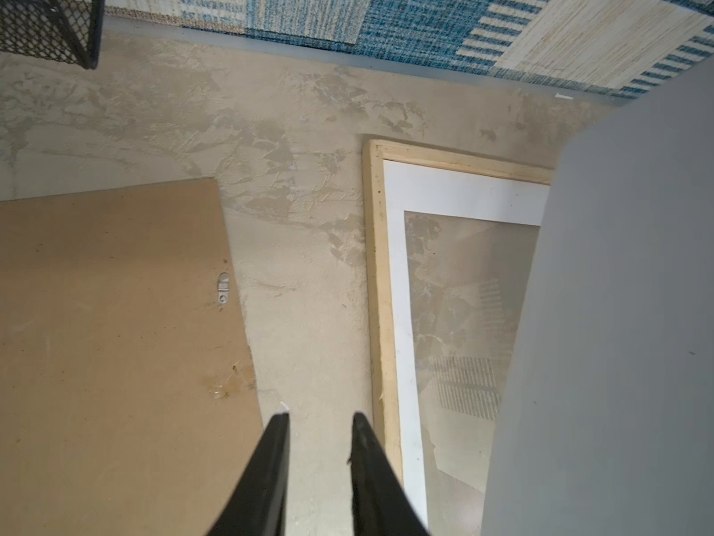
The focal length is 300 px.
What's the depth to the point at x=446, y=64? 422 mm
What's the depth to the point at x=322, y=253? 280 mm
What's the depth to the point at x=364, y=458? 74 mm
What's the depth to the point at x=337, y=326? 270 mm
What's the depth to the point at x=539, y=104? 446 mm
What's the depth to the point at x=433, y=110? 371 mm
